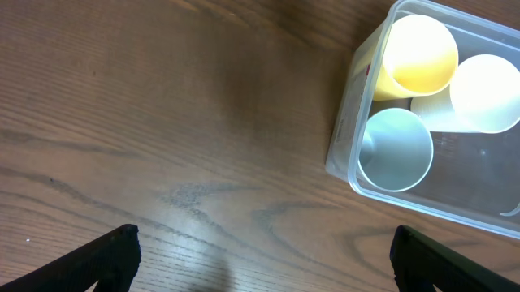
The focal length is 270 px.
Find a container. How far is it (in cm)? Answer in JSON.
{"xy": [466, 193], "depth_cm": 34.2}
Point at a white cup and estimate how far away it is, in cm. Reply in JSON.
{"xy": [475, 106], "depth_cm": 25.2}
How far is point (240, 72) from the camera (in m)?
0.313
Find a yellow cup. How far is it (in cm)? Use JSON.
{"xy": [421, 52], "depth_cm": 26.5}
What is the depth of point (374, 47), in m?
0.248
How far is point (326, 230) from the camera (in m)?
0.323
